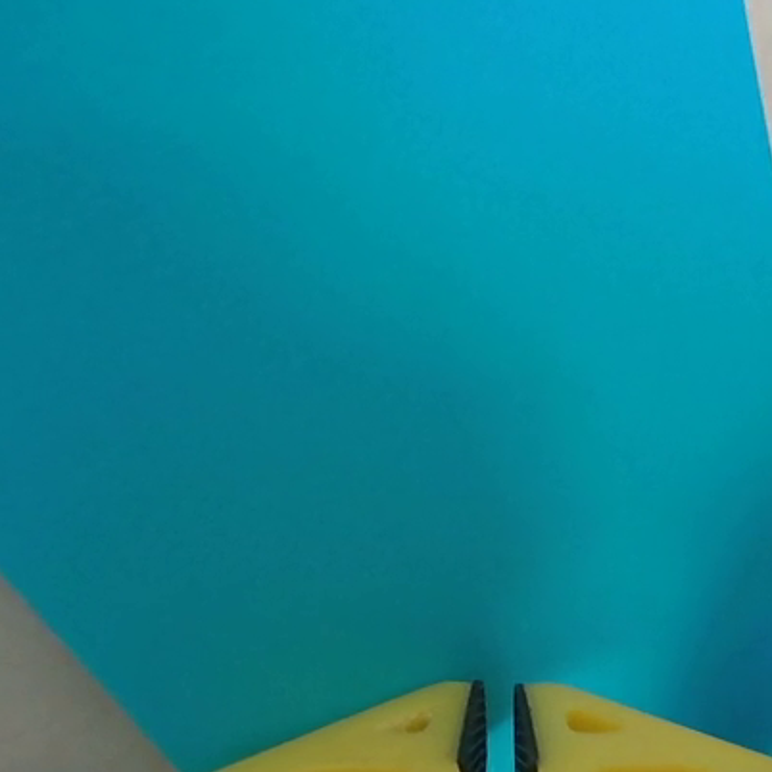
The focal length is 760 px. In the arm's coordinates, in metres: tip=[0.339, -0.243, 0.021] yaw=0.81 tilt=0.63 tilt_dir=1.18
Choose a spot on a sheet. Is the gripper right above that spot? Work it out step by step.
Sheet: at (369, 319)
Going straight down, the gripper lands at: (489, 713)
Offset right in the picture ~ -0.014 m
Offset up in the picture ~ 0.050 m
Picture right, in the arm's axes = (cos(yaw), sin(yaw)) = (cos(0.81), sin(0.81)) = (0.689, 0.724)
Picture up, in the arm's axes = (-sin(yaw), cos(yaw)) = (-0.724, 0.689)
Move = offset right * picture right + offset up * picture up = -0.014 * (0.689, 0.724) + 0.050 * (-0.724, 0.689) = (-0.046, 0.024) m
Target = tip + move = (0.339, -0.243) + (-0.046, 0.024) = (0.293, -0.219) m
Length of the move = sqrt((-0.046)**2 + 0.024**2) = 0.052 m
Lined up (within 0.02 m)? 0.052 >= 0.02, so no
